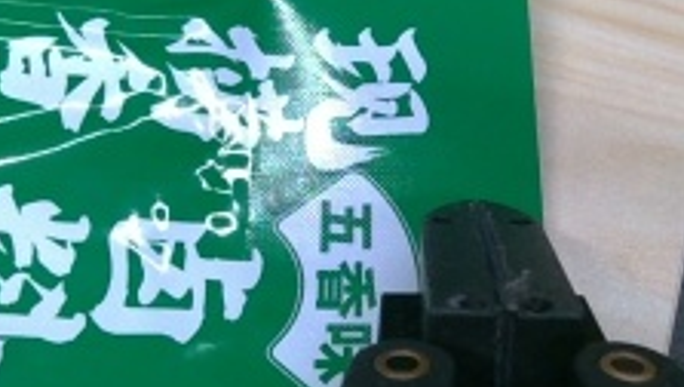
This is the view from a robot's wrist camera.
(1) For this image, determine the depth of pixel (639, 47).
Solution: It's about 0.135 m away.
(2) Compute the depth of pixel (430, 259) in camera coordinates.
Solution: It's 0.083 m away.
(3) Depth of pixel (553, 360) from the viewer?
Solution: 0.072 m or so.
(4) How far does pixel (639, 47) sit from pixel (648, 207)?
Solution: Approximately 0.036 m.
